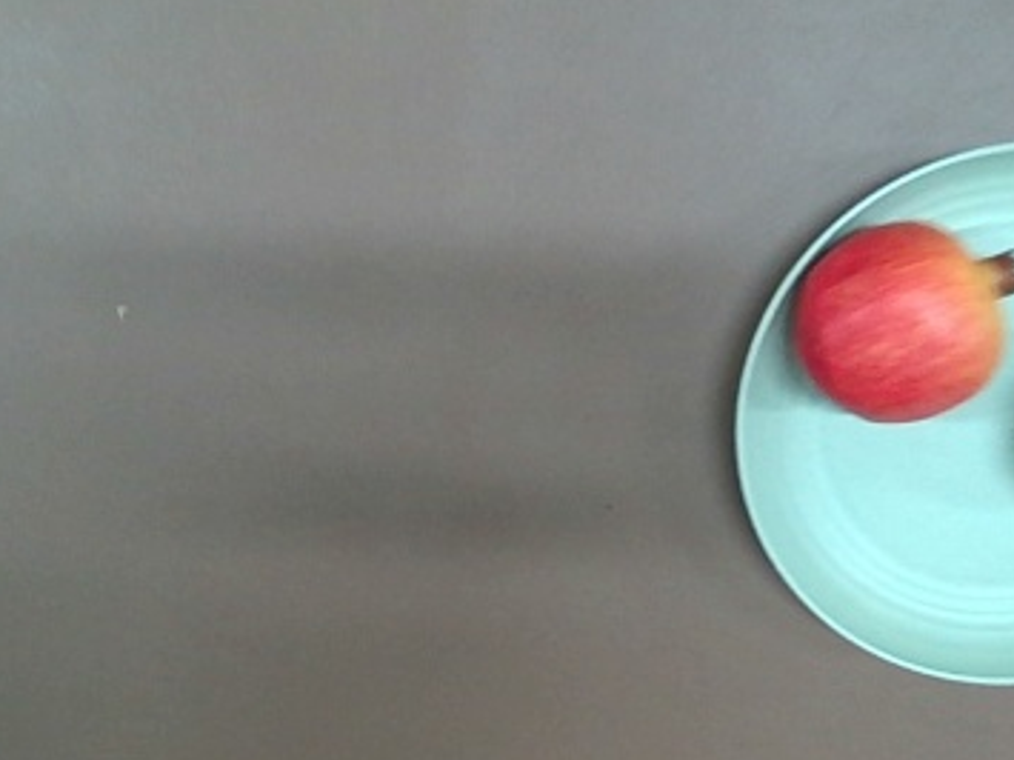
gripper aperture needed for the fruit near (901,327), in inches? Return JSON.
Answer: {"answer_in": 3}
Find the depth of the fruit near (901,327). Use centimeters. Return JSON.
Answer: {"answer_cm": 42}
